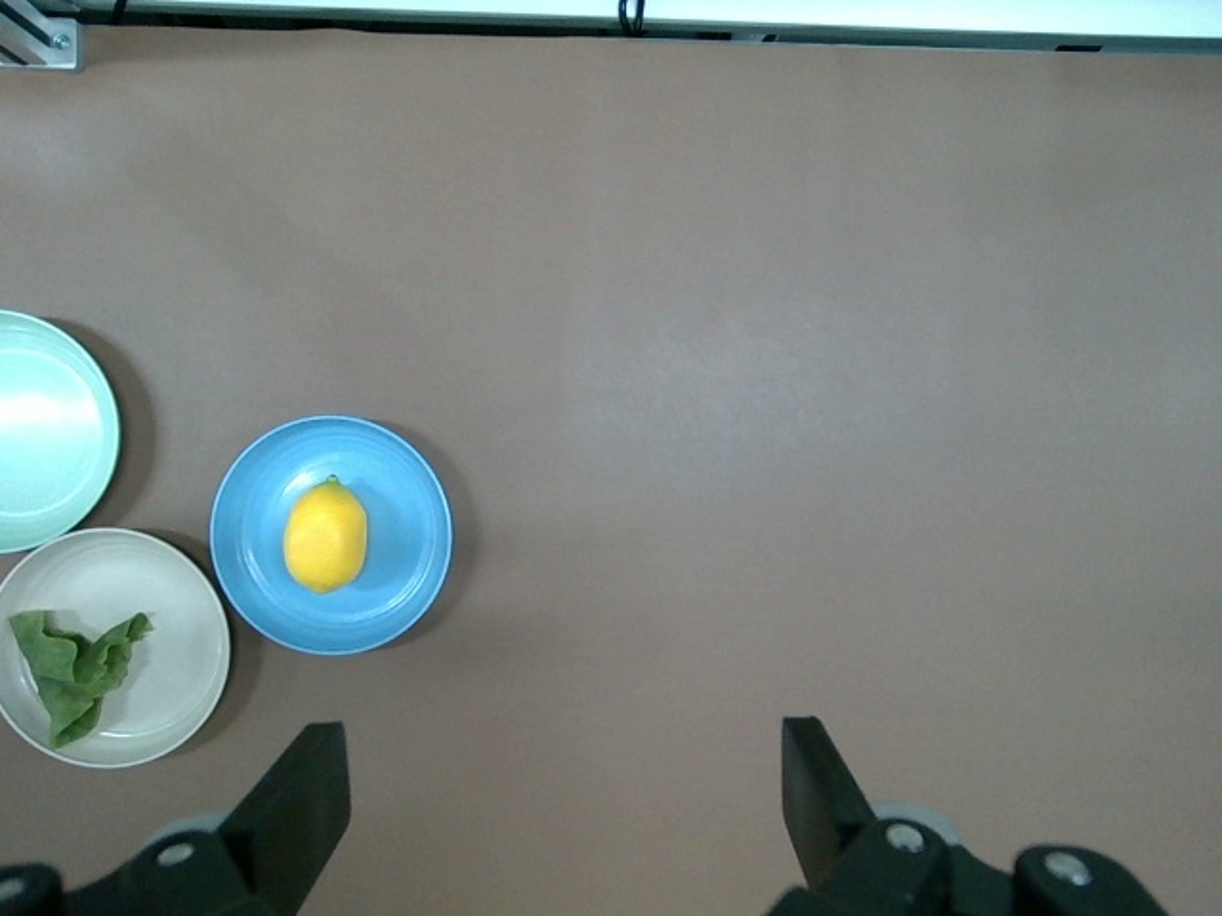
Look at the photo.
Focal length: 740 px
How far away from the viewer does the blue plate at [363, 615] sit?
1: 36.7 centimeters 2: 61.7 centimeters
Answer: 2
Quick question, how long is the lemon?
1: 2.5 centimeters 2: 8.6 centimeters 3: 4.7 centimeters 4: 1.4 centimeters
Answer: 2
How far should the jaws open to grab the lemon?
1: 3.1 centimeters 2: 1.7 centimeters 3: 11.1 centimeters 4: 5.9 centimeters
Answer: 4
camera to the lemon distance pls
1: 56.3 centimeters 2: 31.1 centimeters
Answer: 1
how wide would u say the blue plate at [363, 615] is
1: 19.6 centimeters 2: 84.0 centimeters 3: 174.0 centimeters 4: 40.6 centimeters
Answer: 1
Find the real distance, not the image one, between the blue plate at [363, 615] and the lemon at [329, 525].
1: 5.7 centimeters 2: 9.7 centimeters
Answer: 2
